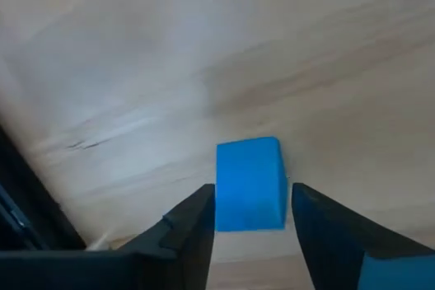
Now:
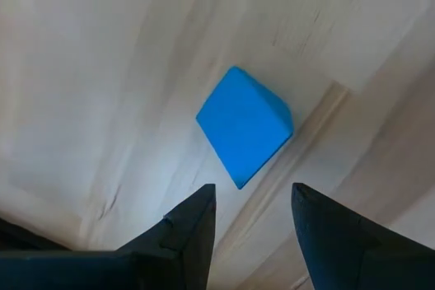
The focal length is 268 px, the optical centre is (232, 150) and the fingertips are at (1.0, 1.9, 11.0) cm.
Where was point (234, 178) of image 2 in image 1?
[219, 221]
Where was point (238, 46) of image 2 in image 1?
[291, 128]
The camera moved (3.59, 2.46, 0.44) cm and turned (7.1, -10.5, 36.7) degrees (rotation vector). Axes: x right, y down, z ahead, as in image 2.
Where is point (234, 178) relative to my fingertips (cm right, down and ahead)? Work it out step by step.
Same point in image 1: (219, 221)
Lens distortion: small
With the camera's turn undone = (219, 221) rotated by (-7.1, 10.5, -36.7) degrees = (325, 235)
Disparity in x = 325 - 234 = 91 px
Pixels from centre = 325 - 232 = 93 px
Depth = (focal length · move right - pixels from centre · move ahead) / disparity = (268 · 3.59 - 93 · 0.44) / 91 = (962.12 - 40.92) / 91 = 921.2 / 91 = 10.1 cm
Right of the camera = (x - centre x) · depth / focal length = (234 - 232) · 10.1 / 268 = 0.1 cm
Down from the camera = (y - centre y) · depth / focal length = (178 - 150) · 10.1 / 268 = 1.1 cm
From the fingertips = (right, down, depth) - fingertips = (0.1, 1.1, 10.1) - (1.0, 1.9, 11.0) = (-0.9, -0.8, -0.9) cm
If I closed now, would that point be between the fingertips? maybe
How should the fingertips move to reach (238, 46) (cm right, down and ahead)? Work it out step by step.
Same point in image 1: (291, 128)
Lens distortion: small
With the camera's turn undone = (291, 128) rotated by (-7.1, 10.5, -36.7) degrees = (325, 111)
Disparity in x = 325 - 238 = 87 px
Pixels from centre = 325 - 232 = 93 px
Depth = (focal length · move right - pixels from centre · move ahead) / disparity = (268 · 3.59 - 93 · 0.44) / 87 = (962.12 - 40.92) / 87 = 921.2 / 87 = 10.6 cm
Right of the camera = (x - centre x) · depth / focal length = (238 - 232) · 10.6 / 268 = 0.2 cm
Down from the camera = (y - centre y) · depth / focal length = (46 - 150) · 10.6 / 268 = -4.1 cm
From the fingertips = (right, down, depth) - fingertips = (0.2, -4.1, 10.6) - (1.0, 1.9, 11.0) = (-0.8, -6.0, -0.4) cm
If I closed now, would that point be between the fingertips? no
